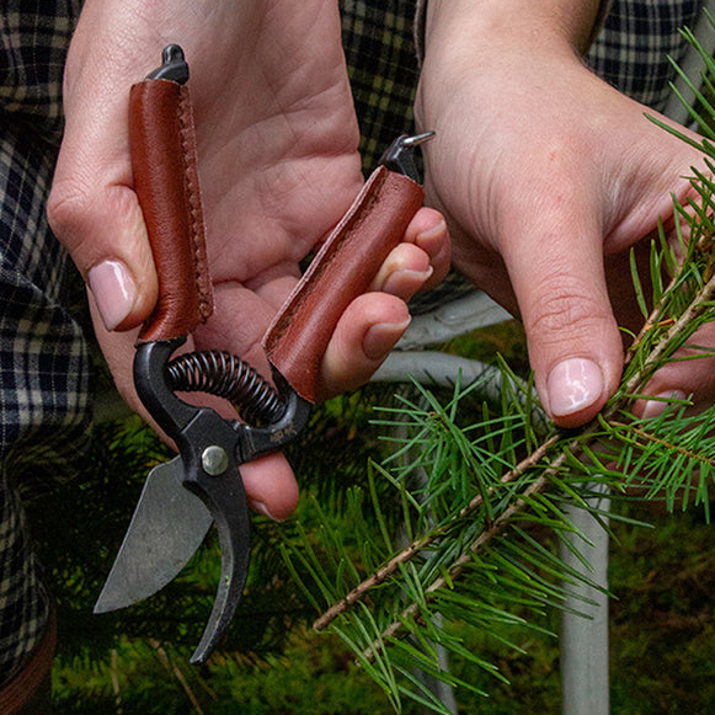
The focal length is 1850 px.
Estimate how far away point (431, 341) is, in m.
0.72
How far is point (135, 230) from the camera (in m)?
0.52
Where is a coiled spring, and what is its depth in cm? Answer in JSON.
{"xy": [227, 384], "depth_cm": 52.7}
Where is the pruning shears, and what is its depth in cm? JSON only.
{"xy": [229, 374], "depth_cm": 52.6}
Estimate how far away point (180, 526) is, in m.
0.52
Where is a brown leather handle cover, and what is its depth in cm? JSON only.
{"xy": [169, 206], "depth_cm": 52.3}
